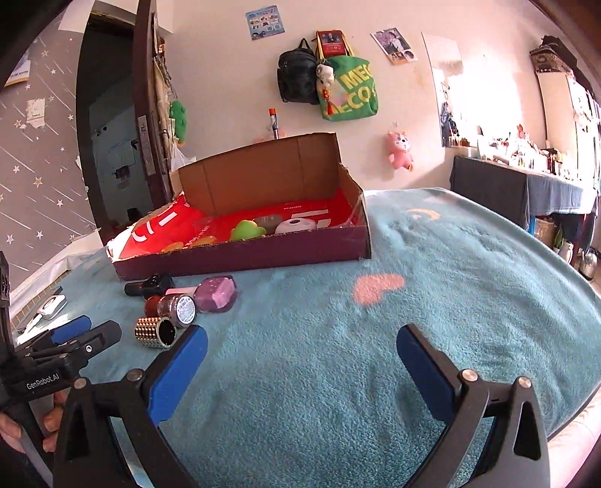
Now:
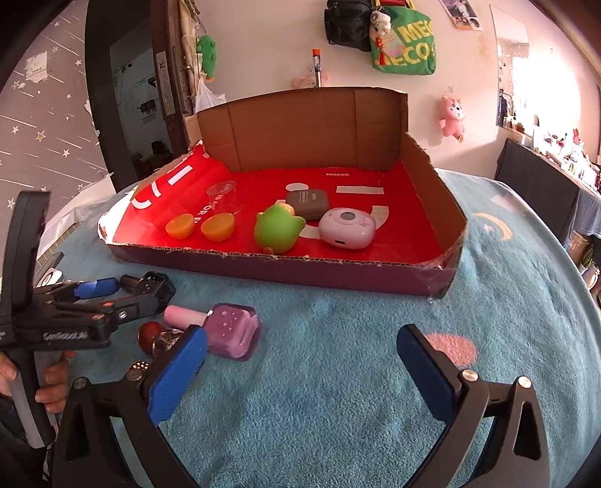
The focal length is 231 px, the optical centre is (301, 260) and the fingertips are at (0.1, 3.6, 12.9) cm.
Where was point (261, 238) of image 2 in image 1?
[234, 238]
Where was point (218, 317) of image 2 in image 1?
[206, 284]
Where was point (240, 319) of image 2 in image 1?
[222, 281]
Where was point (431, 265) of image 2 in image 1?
[345, 223]
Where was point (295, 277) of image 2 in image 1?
[259, 260]
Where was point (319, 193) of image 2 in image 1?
[276, 216]
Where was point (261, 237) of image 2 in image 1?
[234, 241]
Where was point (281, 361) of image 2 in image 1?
[252, 306]
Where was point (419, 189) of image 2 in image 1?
[348, 198]
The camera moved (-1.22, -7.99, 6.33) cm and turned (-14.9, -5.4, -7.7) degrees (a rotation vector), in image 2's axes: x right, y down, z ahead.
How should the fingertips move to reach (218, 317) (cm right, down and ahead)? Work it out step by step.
Match in image 1: (206, 284)
Lens distortion: small
With the camera's turn undone = (206, 284) rotated by (14.9, 5.4, 7.7) degrees = (231, 213)
Disparity in y = 213 - 317 = -104 px
Pixels from centre = 213 - 260 = -47 px
Depth = (focal length × move down - pixels from centre × move ahead) / disparity = (231 × (-7.99) - (-47) × 6.33) / (-104) = (-1845.69 - (-297.51)) / (-104) = -1548.18 / (-104) = 14.9 cm
Right of the camera ≈ -5.7 cm
Down from the camera ≈ 3.9 cm
From the fingertips = (right, down, depth) - fingertips = (-5.7, 3.9, 14.9) - (0.1, 3.6, 12.9) = (-5.8, 0.3, 2.0) cm
Between the fingers? no
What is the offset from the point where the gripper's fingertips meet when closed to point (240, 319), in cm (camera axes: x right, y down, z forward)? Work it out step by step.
Match in image 1: (222, 281)
Lens distortion: small
With the camera's turn undone = (222, 281) rotated by (14.9, 5.4, 7.7) degrees = (247, 212)
Disparity in y = 212 - 319 = -107 px
Pixels from centre = 212 - 260 = -48 px
Depth = (focal length × move down - pixels from centre × move ahead) / disparity = (231 × (-7.99) - (-48) × 6.33) / (-107) = (-1845.69 - (-303.84)) / (-107) = -1541.85 / (-107) = 14.4 cm
Right of the camera ≈ -4.0 cm
Down from the camera ≈ 3.9 cm
From the fingertips = (right, down, depth) - fingertips = (-4.0, 3.9, 14.4) - (0.1, 3.6, 12.9) = (-4.1, 0.3, 1.5) cm
Between the fingers? maybe
